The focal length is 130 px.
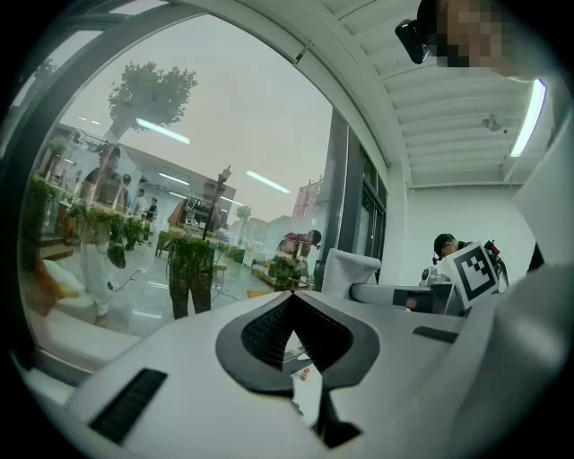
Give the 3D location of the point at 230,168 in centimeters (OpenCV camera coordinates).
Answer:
(-33.9, -34.2, 72.0)

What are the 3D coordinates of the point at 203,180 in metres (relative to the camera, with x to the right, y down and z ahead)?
(-0.458, -0.245, 0.632)

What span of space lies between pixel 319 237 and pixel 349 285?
2.939 ft

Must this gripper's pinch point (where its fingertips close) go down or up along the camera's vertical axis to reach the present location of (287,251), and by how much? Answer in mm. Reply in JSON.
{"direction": "down", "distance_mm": 115}

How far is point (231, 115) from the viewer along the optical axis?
2.218 ft

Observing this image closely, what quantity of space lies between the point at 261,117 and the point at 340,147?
77.1cm

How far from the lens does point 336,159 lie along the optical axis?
1.147m

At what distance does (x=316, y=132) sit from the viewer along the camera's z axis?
1083 mm

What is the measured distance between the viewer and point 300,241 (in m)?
0.959

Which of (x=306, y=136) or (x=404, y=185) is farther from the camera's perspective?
(x=404, y=185)

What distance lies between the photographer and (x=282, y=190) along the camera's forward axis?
0.920 metres

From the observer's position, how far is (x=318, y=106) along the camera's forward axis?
1.062 meters

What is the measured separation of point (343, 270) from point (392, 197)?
1.880 meters

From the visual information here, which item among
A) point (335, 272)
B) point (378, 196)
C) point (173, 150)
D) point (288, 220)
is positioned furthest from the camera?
point (378, 196)

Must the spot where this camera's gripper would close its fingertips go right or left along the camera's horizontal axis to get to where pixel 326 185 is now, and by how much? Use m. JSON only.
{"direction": "right", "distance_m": 0.308}

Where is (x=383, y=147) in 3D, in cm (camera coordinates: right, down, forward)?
(114.9, -96.5, 131.5)

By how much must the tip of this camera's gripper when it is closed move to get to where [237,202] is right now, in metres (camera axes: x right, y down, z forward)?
(-0.306, -0.193, 0.634)

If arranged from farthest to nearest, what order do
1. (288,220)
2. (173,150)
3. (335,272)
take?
(288,220) > (173,150) > (335,272)

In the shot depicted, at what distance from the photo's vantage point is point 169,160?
516mm

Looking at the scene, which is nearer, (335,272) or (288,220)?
(335,272)

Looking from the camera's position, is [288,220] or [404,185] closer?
[288,220]

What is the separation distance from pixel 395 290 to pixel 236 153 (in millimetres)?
909

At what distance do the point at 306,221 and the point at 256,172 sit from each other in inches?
19.29

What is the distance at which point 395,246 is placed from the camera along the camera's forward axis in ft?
4.496

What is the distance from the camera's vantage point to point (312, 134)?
1.062 m

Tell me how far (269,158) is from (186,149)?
1.688 feet

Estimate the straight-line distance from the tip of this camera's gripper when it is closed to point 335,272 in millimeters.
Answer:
80
